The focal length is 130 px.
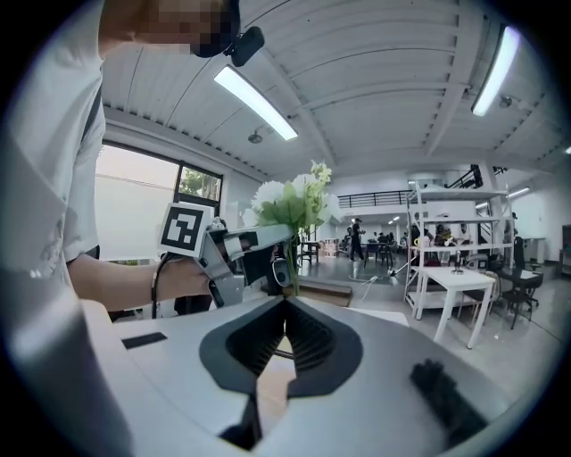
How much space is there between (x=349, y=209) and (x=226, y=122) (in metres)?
4.74

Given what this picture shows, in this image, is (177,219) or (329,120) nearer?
(177,219)

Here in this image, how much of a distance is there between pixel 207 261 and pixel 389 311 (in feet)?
8.71

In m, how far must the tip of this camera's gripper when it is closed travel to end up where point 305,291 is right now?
2.69

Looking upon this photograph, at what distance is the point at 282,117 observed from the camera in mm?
1300

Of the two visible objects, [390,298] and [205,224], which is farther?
[390,298]

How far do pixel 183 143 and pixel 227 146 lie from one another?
2.661 feet

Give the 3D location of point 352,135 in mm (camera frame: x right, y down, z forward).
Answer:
(1122, -1626, 1896)

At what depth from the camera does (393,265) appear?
352.4 cm

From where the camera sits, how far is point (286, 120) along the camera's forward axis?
4.475ft

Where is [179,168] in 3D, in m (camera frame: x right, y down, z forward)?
(-2.012, -1.155, 1.993)

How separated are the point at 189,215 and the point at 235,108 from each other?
216.0 cm

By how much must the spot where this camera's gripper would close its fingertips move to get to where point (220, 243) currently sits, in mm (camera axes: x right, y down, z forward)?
(-87, -34, 73)

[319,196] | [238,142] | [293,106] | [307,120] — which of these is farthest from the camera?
[238,142]

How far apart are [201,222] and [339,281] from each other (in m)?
3.08

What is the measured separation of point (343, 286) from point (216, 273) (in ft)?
9.27

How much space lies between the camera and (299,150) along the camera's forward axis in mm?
2457

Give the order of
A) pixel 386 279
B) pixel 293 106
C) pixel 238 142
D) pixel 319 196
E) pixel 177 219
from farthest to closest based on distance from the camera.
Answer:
pixel 386 279 > pixel 238 142 > pixel 293 106 > pixel 319 196 > pixel 177 219

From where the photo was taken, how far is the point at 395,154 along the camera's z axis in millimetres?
2047

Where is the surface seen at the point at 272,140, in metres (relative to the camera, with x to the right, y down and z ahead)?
(-0.268, -1.617, 2.166)

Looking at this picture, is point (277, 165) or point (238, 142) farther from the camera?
point (277, 165)

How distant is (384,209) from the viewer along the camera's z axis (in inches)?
174.27

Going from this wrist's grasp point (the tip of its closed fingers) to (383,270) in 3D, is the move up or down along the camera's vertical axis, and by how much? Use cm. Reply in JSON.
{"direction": "down", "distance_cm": 107.3}

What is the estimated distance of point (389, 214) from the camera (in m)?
4.43

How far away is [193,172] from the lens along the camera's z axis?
2.27 m

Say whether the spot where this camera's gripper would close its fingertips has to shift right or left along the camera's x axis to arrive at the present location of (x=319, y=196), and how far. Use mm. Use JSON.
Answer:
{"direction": "right", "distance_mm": 60}

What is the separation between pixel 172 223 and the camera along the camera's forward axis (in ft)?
0.50
